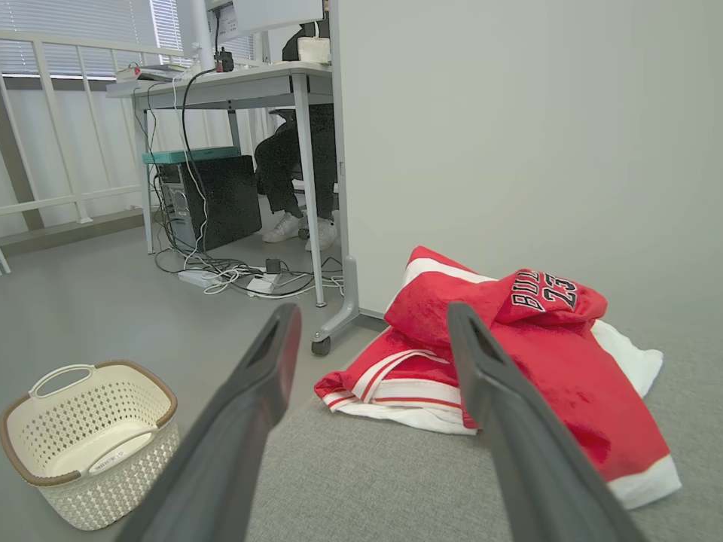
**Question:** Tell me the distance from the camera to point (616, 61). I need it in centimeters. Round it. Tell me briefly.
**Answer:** About 62 cm.

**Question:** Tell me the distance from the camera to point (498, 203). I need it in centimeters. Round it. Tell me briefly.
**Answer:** About 81 cm.

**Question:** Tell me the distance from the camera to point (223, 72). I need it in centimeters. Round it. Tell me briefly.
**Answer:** About 108 cm.

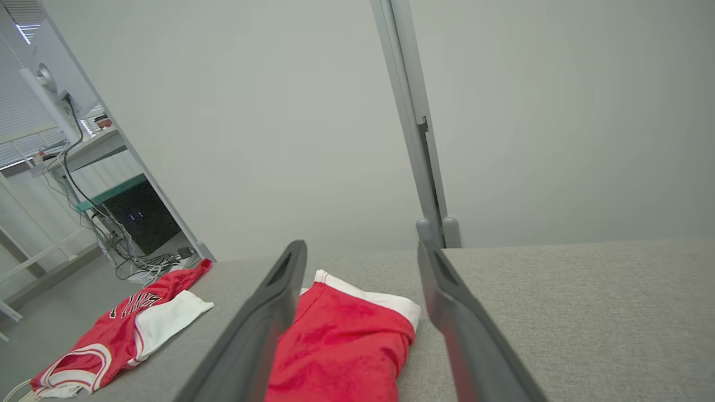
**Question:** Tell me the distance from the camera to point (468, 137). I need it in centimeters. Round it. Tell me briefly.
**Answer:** About 61 cm.

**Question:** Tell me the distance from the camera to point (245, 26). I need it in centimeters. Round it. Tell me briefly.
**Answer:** About 65 cm.

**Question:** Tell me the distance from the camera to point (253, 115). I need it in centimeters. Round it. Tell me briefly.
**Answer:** About 77 cm.

